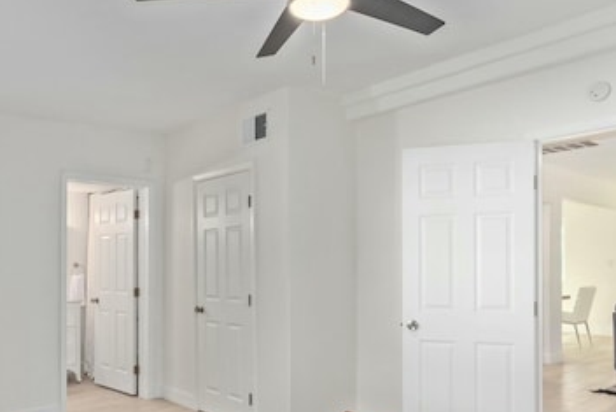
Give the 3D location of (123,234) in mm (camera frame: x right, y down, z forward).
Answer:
(-1811, 277, 5257)

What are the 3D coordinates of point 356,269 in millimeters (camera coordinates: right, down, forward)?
(359, 492, 4277)

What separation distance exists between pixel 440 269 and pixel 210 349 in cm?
203

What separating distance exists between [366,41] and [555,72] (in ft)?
3.54

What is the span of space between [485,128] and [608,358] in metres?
5.17

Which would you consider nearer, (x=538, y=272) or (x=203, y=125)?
(x=538, y=272)

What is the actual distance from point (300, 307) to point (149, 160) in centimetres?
215

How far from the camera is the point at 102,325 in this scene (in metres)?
5.46

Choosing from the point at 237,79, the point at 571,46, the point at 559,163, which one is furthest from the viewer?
the point at 559,163

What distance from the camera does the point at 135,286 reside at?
5.05 metres

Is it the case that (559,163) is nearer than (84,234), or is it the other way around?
(84,234)

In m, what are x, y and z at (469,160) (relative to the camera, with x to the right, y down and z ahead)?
(0.98, -0.27, 3.52)

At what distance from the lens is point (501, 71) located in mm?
3415

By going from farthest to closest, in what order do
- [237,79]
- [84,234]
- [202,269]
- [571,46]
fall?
[84,234] → [202,269] → [237,79] → [571,46]

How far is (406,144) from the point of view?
3992mm

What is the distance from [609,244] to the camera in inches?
362

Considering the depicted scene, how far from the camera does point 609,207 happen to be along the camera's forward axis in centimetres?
895

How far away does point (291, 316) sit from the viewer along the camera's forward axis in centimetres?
381

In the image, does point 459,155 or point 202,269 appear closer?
point 459,155

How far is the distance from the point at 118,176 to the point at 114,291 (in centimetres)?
125

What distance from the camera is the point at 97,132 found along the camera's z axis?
4.71 metres

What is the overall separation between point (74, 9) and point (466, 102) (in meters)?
2.39

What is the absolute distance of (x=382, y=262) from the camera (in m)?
4.10
